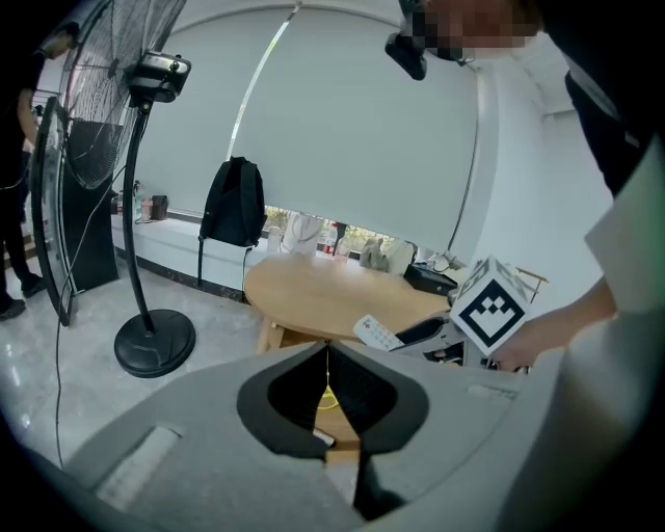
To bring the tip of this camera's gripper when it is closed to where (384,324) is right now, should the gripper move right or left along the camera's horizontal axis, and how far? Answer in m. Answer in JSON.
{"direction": "right", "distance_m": 0.129}

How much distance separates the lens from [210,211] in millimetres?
718

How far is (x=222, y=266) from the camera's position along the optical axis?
2.795 ft

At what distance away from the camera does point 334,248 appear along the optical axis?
995mm

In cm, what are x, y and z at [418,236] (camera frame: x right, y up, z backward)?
(65.9, 19.9, -108.2)

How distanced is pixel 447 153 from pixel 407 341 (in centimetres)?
138.6

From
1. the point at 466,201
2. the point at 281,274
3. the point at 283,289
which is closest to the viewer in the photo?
the point at 283,289

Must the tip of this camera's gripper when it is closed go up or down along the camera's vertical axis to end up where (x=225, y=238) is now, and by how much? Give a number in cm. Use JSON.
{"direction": "up", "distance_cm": 19.2}

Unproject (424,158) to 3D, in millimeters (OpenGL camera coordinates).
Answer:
(671, 748, -901)

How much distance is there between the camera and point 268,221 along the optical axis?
0.983 metres

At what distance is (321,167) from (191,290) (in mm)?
1215

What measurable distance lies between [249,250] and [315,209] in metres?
0.477

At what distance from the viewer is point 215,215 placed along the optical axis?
29.74 inches

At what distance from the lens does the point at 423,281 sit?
2.175 feet

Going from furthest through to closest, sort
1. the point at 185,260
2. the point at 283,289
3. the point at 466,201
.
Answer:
the point at 466,201 > the point at 185,260 > the point at 283,289

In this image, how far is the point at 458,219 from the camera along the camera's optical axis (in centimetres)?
105.7

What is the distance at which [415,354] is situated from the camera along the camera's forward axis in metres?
0.175

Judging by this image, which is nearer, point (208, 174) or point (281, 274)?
point (281, 274)

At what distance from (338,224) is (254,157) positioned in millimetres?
717

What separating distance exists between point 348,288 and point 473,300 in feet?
1.358

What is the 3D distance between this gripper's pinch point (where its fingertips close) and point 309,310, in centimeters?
25.9

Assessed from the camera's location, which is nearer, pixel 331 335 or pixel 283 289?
pixel 331 335

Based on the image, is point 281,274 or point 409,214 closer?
point 281,274

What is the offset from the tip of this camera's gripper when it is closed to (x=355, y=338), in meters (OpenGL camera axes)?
(0.045, -0.103, -0.195)

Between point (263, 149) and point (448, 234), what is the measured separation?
4.903ft

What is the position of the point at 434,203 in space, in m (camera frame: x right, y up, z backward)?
(0.782, 0.448, -1.009)

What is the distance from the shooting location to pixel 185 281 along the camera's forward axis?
34.80 inches
